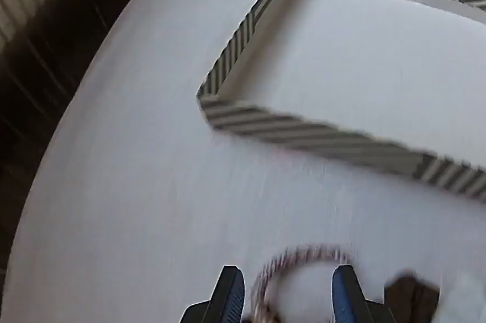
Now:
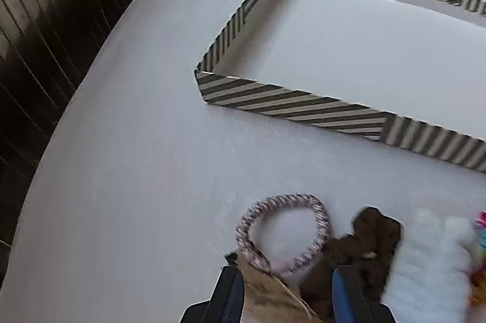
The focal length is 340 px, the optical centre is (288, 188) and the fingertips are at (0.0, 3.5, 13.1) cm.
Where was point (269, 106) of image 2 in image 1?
[285, 137]
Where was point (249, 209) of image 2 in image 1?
[265, 266]
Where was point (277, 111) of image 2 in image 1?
[294, 142]
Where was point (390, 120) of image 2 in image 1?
[427, 159]
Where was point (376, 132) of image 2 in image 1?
[410, 170]
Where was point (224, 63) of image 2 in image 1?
[231, 81]
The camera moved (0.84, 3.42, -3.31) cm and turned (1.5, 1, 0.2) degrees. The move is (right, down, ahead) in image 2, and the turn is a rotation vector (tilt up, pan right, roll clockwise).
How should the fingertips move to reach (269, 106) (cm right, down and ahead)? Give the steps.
In image 1: (285, 137)
Lens distortion: small
With the camera's turn undone = (285, 137) rotated by (-1.5, -1, -0.2) degrees = (279, 146)
Shift in y = 146 - 106 = 40 px
Pixels from centre = 146 - 188 = -42 px
Depth = (focal length * move down - pixels from centre * move ahead) / shift = (340 * 3.42 - (-42) * (-3.31)) / 40 = (1162.8 - 139.02) / 40 = 1023.78 / 40 = 25.6 cm
Right of the camera ~ -1.5 cm
Down from the camera ~ -6.3 cm
From the fingertips = (right, down, depth) - fingertips = (-1.5, -6.3, 25.6) - (0.0, 3.5, 13.1) = (-1.5, -9.8, 12.5) cm
Between the fingers? no
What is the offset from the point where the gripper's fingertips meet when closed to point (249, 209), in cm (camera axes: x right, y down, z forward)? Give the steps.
In image 1: (265, 266)
Lens distortion: small
With the camera's turn undone = (265, 266) rotated by (-1.5, -1, -0.2) degrees = (259, 276)
Shift in y = 276 - 209 = 67 px
Pixels from centre = 276 - 188 = 88 px
Depth = (focal length * move down - pixels from centre * move ahead) / shift = (340 * 3.42 - 88 * (-3.31)) / 67 = (1162.8 - (-291.28)) / 67 = 1454.08 / 67 = 21.7 cm
Right of the camera = (x - centre x) * depth / focal length = (249 - 288) * 21.7 / 340 = -2.5 cm
Down from the camera = (y - centre y) * depth / focal length = (209 - 188) * 21.7 / 340 = 1.3 cm
From the fingertips = (right, down, depth) - fingertips = (-2.5, 1.3, 21.7) - (0.0, 3.5, 13.1) = (-2.5, -2.2, 8.6) cm
Between the fingers? no
